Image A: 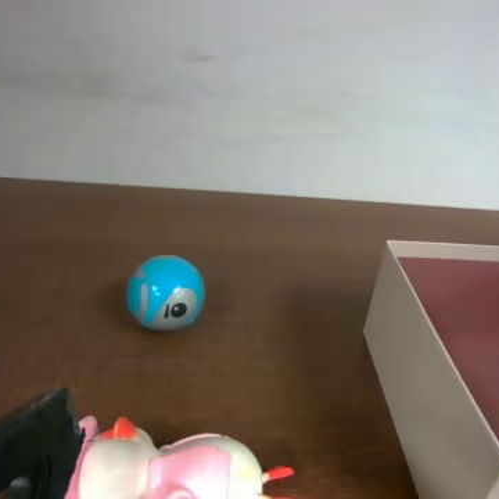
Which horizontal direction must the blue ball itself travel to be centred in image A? Right
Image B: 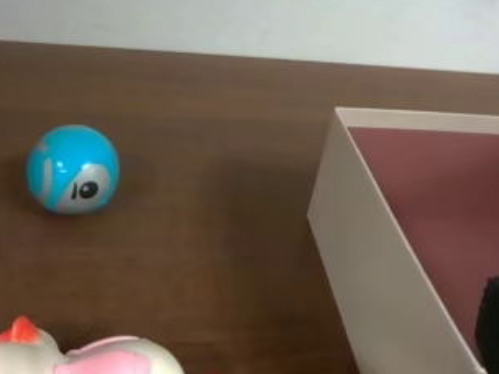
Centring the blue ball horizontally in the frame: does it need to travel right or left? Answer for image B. Right
